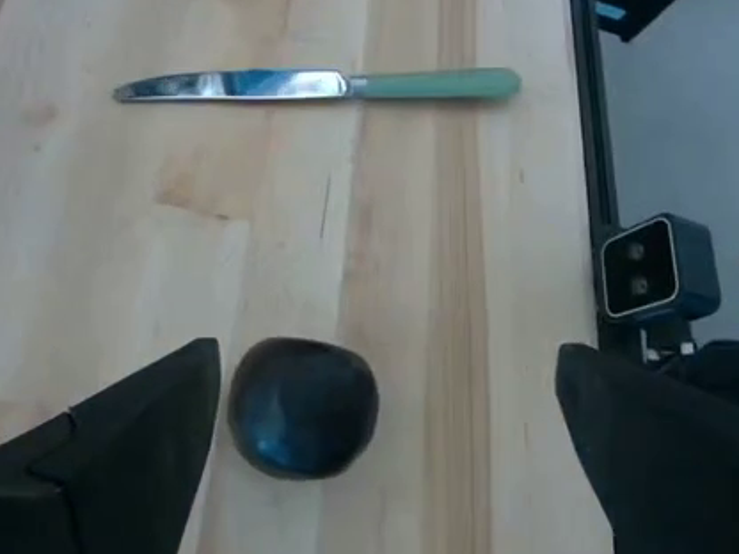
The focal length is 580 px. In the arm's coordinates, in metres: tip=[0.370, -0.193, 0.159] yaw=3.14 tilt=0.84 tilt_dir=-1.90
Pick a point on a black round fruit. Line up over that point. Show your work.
Black round fruit: at (304, 405)
Where the gripper would land: (269, 438)
Error right in the picture: about 0.010 m
Error up in the picture: about 0.010 m
Picture right, in the arm's axes = (cos(yaw), sin(yaw)) = (cos(3.14), sin(3.14)) = (-1.000, 0.002)
Picture up, in the arm's axes = (-sin(yaw), cos(yaw)) = (-0.002, -1.000)
Move = error right * picture right + error up * picture up = 0.010 * (-1.000, 0.002) + 0.010 * (-0.002, -1.000) = (-0.010, -0.010) m
New position = tip + move = (0.370, -0.193) + (-0.010, -0.010) = (0.360, -0.203) m
Length of the move = sqrt((-0.010)^2 + (-0.010)^2) = 0.014 m
Already lined up (within 0.02 m)? 0.014 < 0.02, so yes
